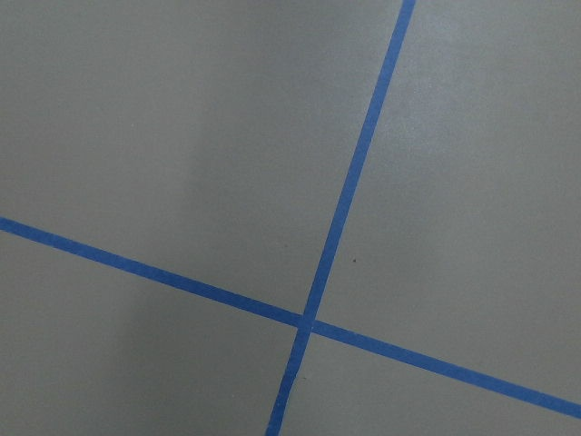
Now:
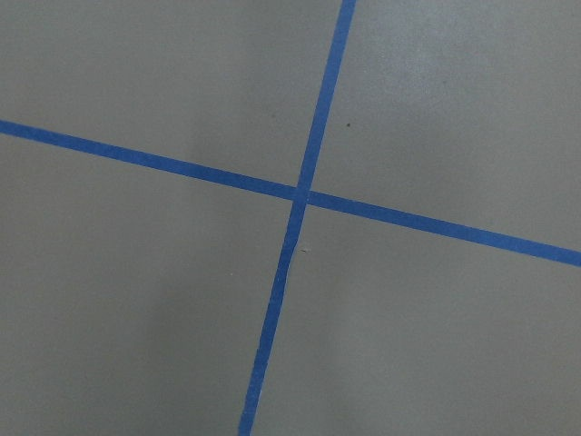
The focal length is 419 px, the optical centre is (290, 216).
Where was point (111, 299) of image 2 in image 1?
[108, 413]
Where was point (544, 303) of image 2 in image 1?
out of view
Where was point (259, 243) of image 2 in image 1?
[262, 368]
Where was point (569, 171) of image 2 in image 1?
[554, 321]
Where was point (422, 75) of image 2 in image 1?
[425, 221]
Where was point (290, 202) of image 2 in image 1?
[295, 328]
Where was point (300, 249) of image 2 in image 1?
[301, 376]
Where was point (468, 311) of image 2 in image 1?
out of view
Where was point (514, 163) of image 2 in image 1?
[505, 310]
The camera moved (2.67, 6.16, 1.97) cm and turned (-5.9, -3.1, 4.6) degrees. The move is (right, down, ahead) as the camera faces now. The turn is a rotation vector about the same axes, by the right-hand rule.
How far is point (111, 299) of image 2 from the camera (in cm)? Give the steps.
Match in image 1: (108, 413)
Lens distortion: small
Corrected for the turn = (108, 413) rotated by (5.9, 3.1, -4.6) degrees = (155, 371)
Parallax in y = 371 − 299 = 72 px
Pixels from centre = 371 − 216 = 155 px
Depth = (focal length × move down − pixels from centre × move ahead) / parallax = (419 × 6.16 − 155 × 1.97) / 72 = (2581.04 − 305.35) / 72 = 2275.69 / 72 = 31.6 cm
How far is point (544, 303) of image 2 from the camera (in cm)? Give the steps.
Match in image 1: out of view, so can't triangulate
Estimated depth ≈ 29.2 cm
